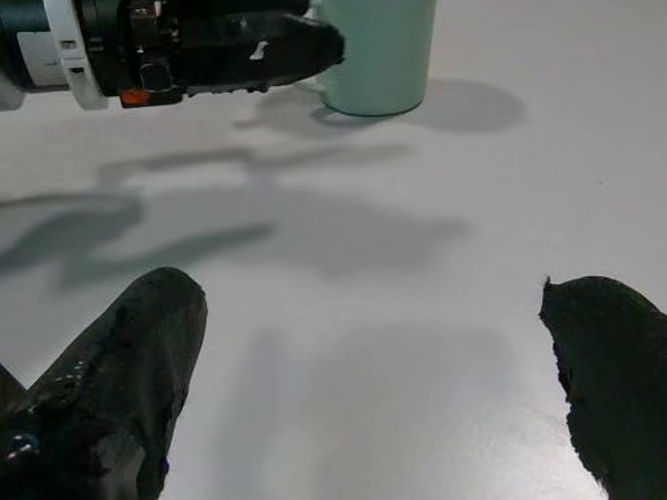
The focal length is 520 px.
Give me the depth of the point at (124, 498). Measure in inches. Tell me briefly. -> Along the camera's viewing axis, the point at (124, 498) is 2.7 in out.
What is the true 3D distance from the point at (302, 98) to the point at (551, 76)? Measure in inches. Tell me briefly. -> A string stretched from the point at (302, 98) to the point at (551, 76) would measure 7.7 in.
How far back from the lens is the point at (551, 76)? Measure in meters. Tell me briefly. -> The point at (551, 76) appears at a camera distance of 0.405 m.
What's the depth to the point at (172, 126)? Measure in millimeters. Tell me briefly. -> In camera coordinates, the point at (172, 126) has a depth of 374 mm.
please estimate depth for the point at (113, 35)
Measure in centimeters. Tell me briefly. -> The distance from the camera to the point at (113, 35) is 21.5 cm.
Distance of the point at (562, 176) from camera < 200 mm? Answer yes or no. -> No
